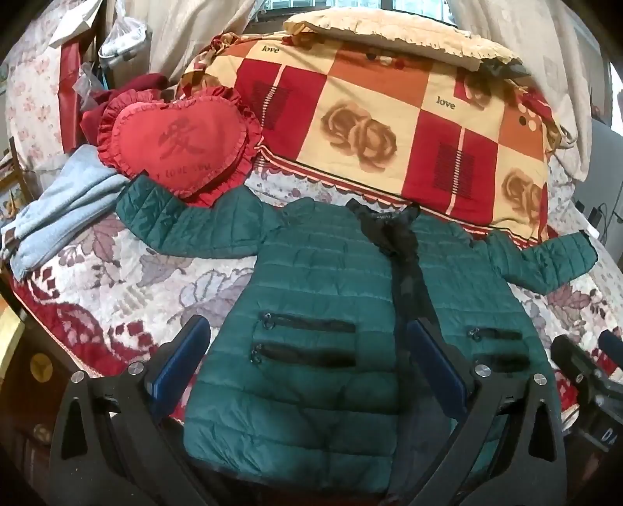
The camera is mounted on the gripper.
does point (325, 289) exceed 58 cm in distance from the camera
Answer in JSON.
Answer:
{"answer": false}
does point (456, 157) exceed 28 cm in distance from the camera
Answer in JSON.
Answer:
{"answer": true}
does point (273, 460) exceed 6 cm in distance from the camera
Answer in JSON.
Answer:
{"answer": true}
